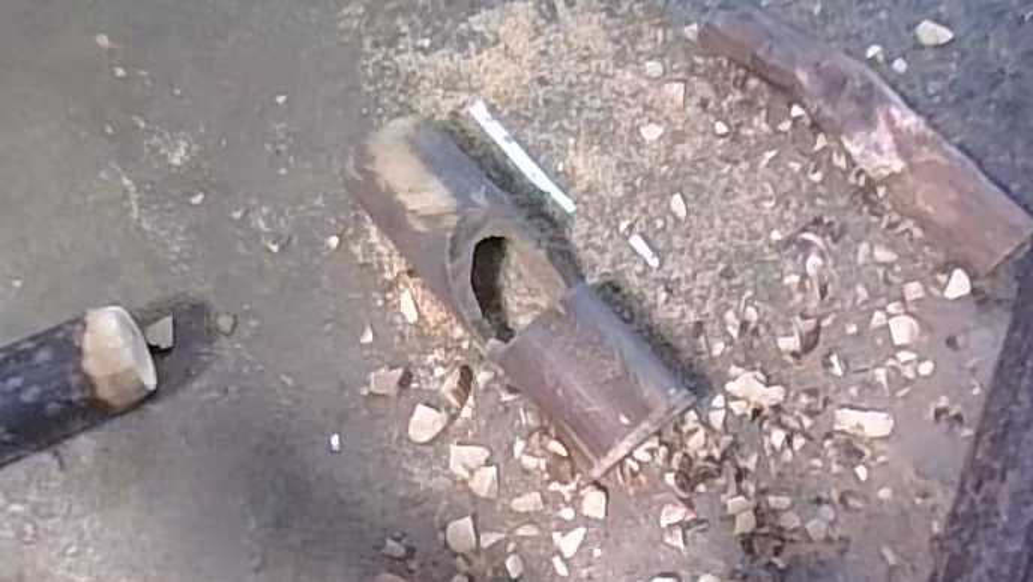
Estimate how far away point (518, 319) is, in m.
0.556
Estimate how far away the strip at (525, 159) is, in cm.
66.1
